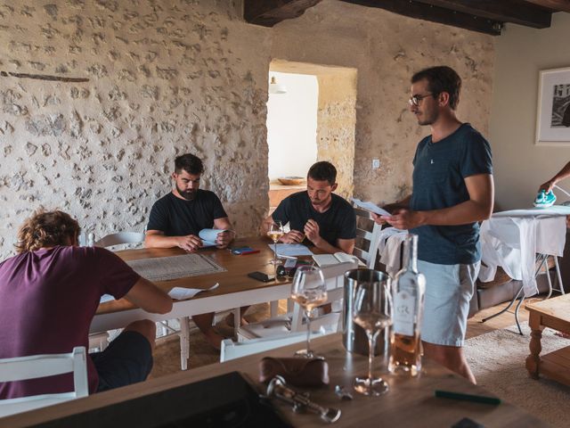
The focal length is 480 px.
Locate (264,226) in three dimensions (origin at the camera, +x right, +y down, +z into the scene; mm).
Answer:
(-127, 82, 3051)

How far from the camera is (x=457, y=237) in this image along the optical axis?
197 centimetres

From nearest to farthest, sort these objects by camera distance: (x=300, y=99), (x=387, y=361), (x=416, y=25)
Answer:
(x=387, y=361)
(x=416, y=25)
(x=300, y=99)

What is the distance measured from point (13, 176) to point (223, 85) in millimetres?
1564

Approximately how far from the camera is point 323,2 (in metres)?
4.06

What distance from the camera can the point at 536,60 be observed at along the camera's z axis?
5.02 meters

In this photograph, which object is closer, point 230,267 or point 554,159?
point 230,267

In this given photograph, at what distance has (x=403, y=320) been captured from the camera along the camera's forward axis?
1090 millimetres

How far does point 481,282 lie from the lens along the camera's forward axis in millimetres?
3643

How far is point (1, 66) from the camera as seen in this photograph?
281cm

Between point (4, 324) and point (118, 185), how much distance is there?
74.2 inches

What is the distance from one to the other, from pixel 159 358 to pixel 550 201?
3661mm

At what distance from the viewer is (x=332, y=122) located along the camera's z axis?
4.68 meters

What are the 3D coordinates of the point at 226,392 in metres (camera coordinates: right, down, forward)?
(-0.12, 0.37, 0.99)

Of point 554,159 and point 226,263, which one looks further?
point 554,159

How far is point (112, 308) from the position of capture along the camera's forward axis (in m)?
1.82

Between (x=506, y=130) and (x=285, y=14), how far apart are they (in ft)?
10.4

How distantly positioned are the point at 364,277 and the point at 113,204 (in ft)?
8.32

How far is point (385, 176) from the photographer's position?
15.6ft

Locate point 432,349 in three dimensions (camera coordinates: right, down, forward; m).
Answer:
(0.62, 0.57, 2.02)

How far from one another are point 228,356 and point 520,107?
496 cm

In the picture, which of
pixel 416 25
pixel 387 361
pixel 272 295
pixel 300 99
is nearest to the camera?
pixel 387 361

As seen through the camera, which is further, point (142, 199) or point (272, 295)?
point (142, 199)
